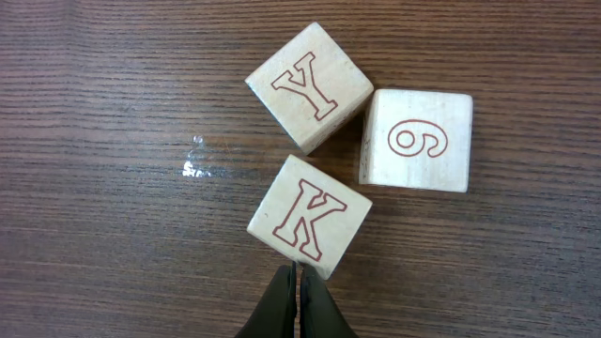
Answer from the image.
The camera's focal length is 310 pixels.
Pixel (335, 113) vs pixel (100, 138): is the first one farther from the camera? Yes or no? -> no
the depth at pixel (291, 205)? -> roughly 9.4 centimetres
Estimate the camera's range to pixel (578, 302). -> roughly 11.3 centimetres
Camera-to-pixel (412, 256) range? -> roughly 11.9 centimetres
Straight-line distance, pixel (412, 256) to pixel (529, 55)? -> roughly 9.2 centimetres
